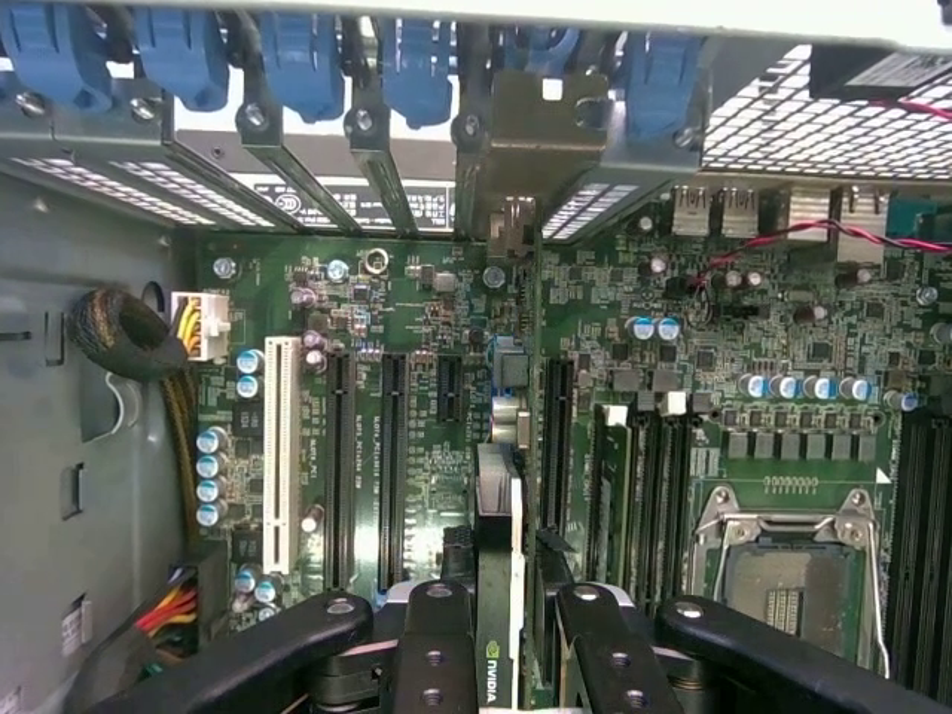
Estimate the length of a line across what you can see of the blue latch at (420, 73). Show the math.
Real size ≈ 1.1 cm
Edge pixels: (383, 73), (448, 73)
Size in the image = 448 - 383 = 65 px
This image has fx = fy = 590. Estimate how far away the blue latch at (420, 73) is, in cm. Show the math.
Distance = focal length · real size / size in the image = 590 · 1.1 / 65 = 10.0 cm
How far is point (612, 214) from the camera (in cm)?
16.1
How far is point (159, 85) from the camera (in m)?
0.100
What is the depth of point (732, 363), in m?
0.226
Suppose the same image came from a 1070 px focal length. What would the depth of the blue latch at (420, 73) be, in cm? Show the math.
Distance = focal length · real size / size in the image = 1070 · 1.1 / 65 = 18.1 cm
